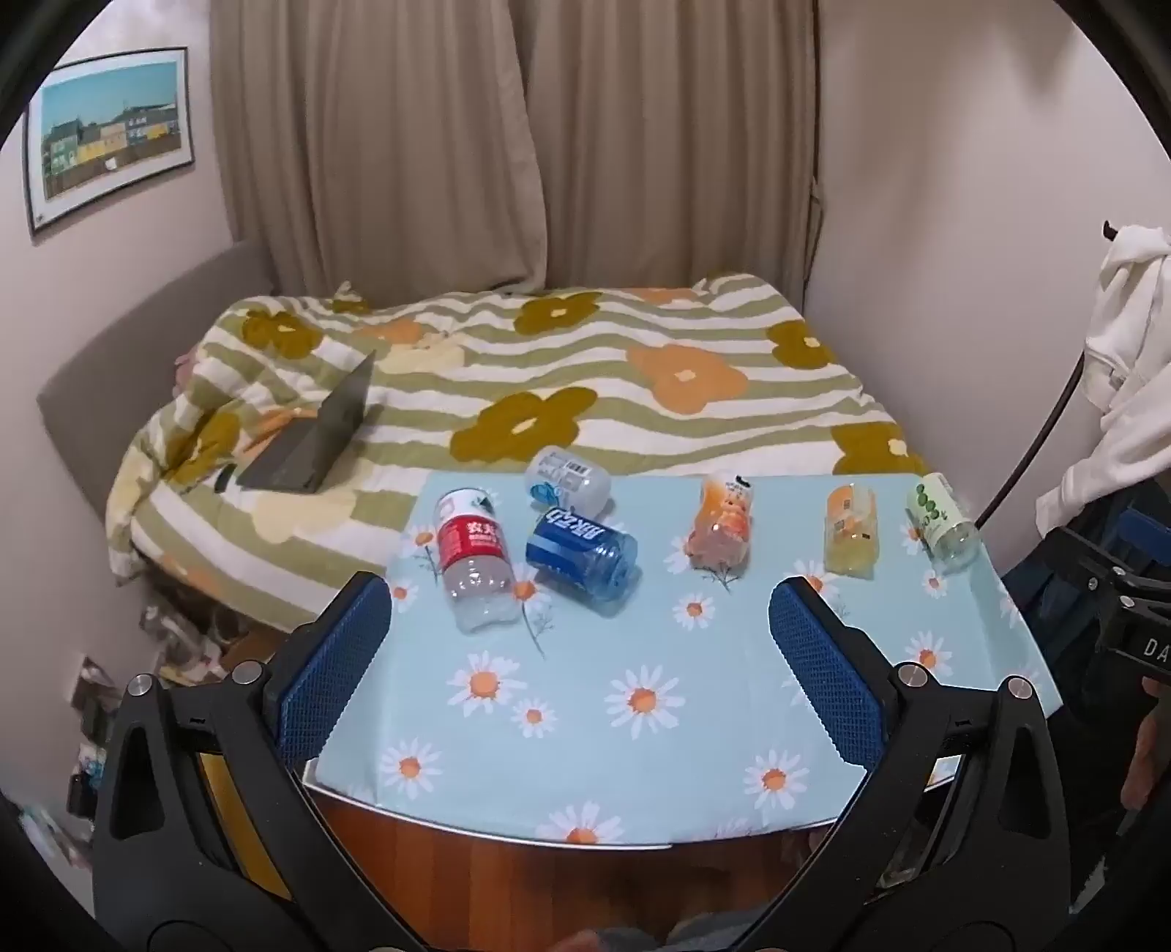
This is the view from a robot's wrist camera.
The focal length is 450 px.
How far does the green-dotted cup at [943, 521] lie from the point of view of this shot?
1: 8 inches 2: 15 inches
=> 2: 15 inches
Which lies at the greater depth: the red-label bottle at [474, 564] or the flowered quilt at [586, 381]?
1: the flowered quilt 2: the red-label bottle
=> 1: the flowered quilt
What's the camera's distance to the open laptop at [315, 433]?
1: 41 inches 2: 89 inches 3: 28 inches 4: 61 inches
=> 3: 28 inches
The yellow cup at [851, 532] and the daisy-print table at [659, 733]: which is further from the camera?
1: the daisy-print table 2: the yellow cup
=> 2: the yellow cup
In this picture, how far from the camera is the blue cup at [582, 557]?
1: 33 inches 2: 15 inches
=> 2: 15 inches
